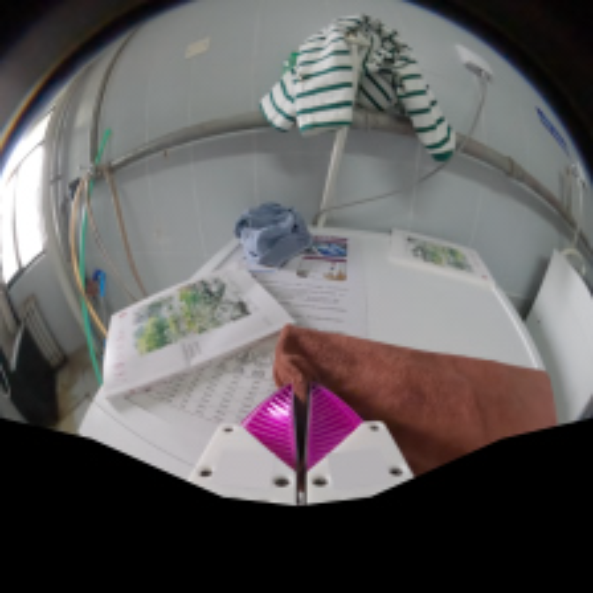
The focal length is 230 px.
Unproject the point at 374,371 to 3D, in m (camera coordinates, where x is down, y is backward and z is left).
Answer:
(0.067, -0.189, -0.069)

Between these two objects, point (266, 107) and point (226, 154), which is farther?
point (226, 154)

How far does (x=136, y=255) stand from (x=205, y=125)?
0.627 metres

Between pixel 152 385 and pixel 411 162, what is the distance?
624mm

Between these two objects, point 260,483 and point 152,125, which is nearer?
point 260,483

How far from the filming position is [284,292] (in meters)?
0.327

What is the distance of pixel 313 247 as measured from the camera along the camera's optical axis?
44.9cm

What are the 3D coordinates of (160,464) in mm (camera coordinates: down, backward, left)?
(139, -123, 113)

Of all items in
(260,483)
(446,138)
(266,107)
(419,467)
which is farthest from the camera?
(266,107)

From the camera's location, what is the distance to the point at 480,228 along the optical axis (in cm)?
45.3

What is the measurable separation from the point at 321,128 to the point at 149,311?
34.8 cm

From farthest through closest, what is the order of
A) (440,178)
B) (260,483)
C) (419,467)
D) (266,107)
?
(440,178) > (266,107) > (419,467) > (260,483)

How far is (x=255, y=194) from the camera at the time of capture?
1.843ft

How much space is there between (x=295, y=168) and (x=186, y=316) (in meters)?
0.434

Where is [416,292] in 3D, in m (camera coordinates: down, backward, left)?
(-0.005, -0.323, -0.184)

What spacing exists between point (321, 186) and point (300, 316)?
376mm

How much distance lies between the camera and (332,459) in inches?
2.79

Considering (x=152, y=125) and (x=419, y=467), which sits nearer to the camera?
(x=419, y=467)

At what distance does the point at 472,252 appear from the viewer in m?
0.435

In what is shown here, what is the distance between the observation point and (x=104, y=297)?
1.004m

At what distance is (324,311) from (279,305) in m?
0.057

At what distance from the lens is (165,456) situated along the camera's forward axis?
0.429 ft

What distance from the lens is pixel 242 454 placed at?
0.073m
